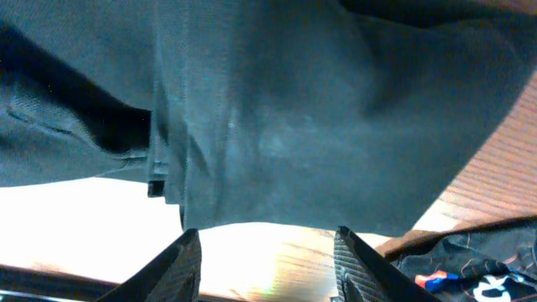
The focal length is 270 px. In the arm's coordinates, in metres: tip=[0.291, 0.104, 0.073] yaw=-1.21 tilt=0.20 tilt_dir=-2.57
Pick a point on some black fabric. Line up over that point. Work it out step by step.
Black fabric: at (487, 256)
Spot straight below the gripper: (260, 130)
Error right in the image ~ 0.195 m
Error up in the image ~ -0.129 m
Image right, in the arm's axes = (cos(yaw), sin(yaw)) = (cos(-1.21), sin(-1.21)) = (0.353, -0.936)
Image up, in the arm's axes = (-sin(yaw), cos(yaw)) = (0.936, 0.353)
Move = error right * image right + error up * image up = 0.195 * (0.353, -0.936) + (-0.129) * (0.936, 0.353) = (-0.052, -0.228) m
Goal = tip + move = (0.291, 0.104) + (-0.052, -0.228) = (0.239, -0.124) m
Distance to move = sqrt((-0.052)**2 + (-0.228)**2) = 0.234 m
Lined up before moving (within 0.02 m)? 0.234 >= 0.02, so no
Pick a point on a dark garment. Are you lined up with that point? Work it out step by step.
Dark garment: at (303, 112)
Spot straight below the gripper: (260, 130)
Error right in the image ~ 0.024 m
Error up in the image ~ 0.011 m
Image right, in the arm's axes = (cos(yaw), sin(yaw)) = (cos(-1.21), sin(-1.21)) = (0.353, -0.936)
Image up, in the arm's axes = (-sin(yaw), cos(yaw)) = (0.936, 0.353)
Move = error right * image right + error up * image up = 0.024 * (0.353, -0.936) + 0.011 * (0.936, 0.353) = (0.019, -0.019) m
Goal = tip + move = (0.291, 0.104) + (0.019, -0.019) = (0.310, 0.085) m
Distance to move = sqrt(0.019**2 + (-0.019)**2) = 0.027 m
Lined up (within 0.02 m)? 0.027 >= 0.02, so no
